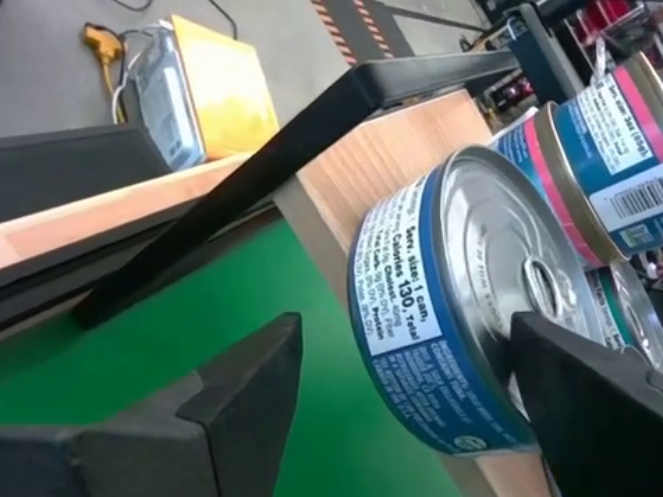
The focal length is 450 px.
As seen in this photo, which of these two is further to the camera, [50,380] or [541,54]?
[541,54]

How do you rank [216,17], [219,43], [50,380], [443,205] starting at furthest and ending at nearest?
[216,17]
[219,43]
[50,380]
[443,205]

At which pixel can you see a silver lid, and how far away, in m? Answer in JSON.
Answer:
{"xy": [475, 318], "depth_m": 0.097}

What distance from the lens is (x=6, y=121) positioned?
3.529 ft

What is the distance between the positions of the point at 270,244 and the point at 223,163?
63 mm

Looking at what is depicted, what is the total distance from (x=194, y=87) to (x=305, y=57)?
1.086m

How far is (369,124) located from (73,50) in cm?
140.3

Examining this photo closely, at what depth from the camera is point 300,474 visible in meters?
0.257

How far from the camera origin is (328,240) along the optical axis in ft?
0.419

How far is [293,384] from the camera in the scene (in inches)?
3.76

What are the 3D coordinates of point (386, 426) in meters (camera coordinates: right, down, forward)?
(0.039, 0.125, 0.312)

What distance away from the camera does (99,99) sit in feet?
4.158

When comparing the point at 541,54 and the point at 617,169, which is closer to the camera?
the point at 617,169

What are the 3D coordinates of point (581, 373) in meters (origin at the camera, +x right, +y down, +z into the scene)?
(0.042, 0.021, 0.073)

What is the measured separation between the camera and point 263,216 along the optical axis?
32.1 cm

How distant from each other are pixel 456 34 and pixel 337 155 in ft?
14.075

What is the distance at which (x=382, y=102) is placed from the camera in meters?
0.103

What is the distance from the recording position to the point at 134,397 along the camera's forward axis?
21.6cm
